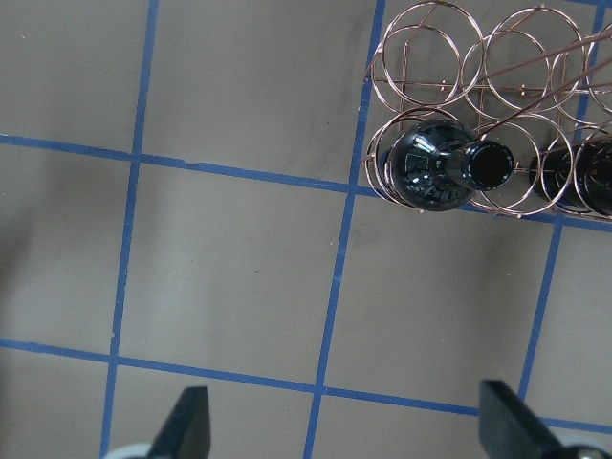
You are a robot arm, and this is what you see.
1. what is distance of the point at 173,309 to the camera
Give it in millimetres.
513 mm
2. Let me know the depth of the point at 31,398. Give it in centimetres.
52.7 cm
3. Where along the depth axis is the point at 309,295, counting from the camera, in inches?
20.1 in
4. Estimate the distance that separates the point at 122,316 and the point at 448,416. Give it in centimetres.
40.1 cm
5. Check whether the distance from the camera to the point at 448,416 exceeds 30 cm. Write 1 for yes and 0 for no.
1
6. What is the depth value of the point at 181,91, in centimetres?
48.6 cm
